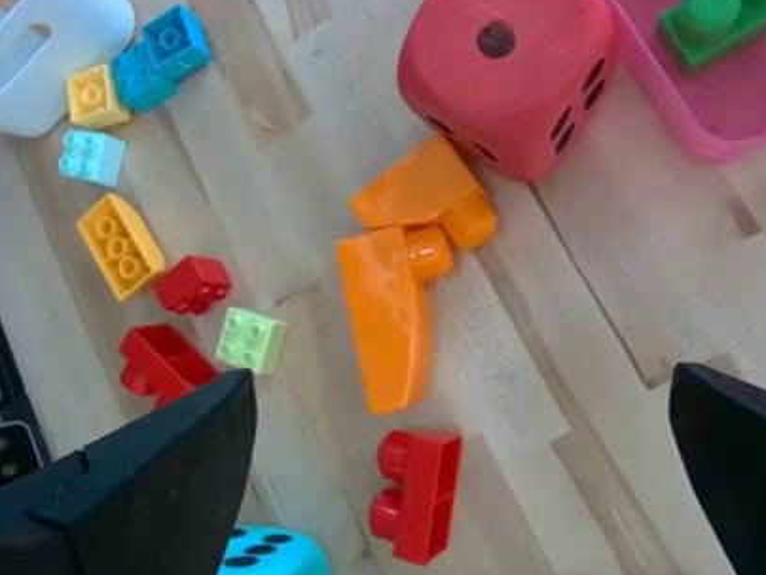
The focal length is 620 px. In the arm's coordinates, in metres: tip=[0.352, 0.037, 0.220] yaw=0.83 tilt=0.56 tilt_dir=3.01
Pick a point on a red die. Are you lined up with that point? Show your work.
Red die: at (509, 50)
Where the gripper would land: (587, 371)
Offset right in the picture ≈ -0.024 m
Offset up in the picture ≈ 0.139 m
Picture right, in the arm's axes = (cos(yaw), sin(yaw)) = (cos(0.83), sin(0.83)) = (0.675, 0.738)
Picture up, in the arm's axes = (-sin(yaw), cos(yaw)) = (-0.738, 0.675)
Move = offset right · picture right + offset up · picture up = -0.024 · (0.675, 0.738) + 0.139 · (-0.738, 0.675) = (-0.119, 0.076) m
New position = tip + move = (0.352, 0.037) + (-0.119, 0.076) = (0.233, 0.113) m
Distance to move = √((-0.119)² + 0.076²) = 0.141 m
Lined up (within 0.02 m)? 0.141 ≥ 0.02, so no
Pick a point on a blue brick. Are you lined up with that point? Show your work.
Blue brick: at (177, 40)
Where the gripper would land: (587, 371)
Offset right in the picture ≈ -0.244 m
Offset up in the picture ≈ 0.203 m
Picture right, in the arm's axes = (cos(yaw), sin(yaw)) = (cos(0.83), sin(0.83)) = (0.675, 0.738)
Picture up, in the arm's axes = (-sin(yaw), cos(yaw)) = (-0.738, 0.675)
Move = offset right · picture right + offset up · picture up = -0.244 · (0.675, 0.738) + 0.203 · (-0.738, 0.675) = (-0.315, -0.043) m
New position = tip + move = (0.352, 0.037) + (-0.315, -0.043) = (0.037, -0.006) m
Distance to move = √((-0.315)² + (-0.043)²) = 0.318 m
Lined up (within 0.02 m)? 0.318 ≥ 0.02, so no
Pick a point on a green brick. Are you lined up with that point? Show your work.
Green brick: at (253, 334)
Where the gripper would land: (587, 371)
Offset right in the picture ≈ -0.185 m
Offset up in the picture ≈ 0.018 m
Picture right, in the arm's axes = (cos(yaw), sin(yaw)) = (cos(0.83), sin(0.83)) = (0.675, 0.738)
Picture up, in the arm's axes = (-sin(yaw), cos(yaw)) = (-0.738, 0.675)
Move = offset right · picture right + offset up · picture up = -0.185 · (0.675, 0.738) + 0.018 · (-0.738, 0.675) = (-0.138, -0.124) m
New position = tip + move = (0.352, 0.037) + (-0.138, -0.124) = (0.214, -0.087) m
Distance to move = √((-0.138)² + (-0.124)²) = 0.186 m
Lined up (within 0.02 m)? 0.186 ≥ 0.02, so no
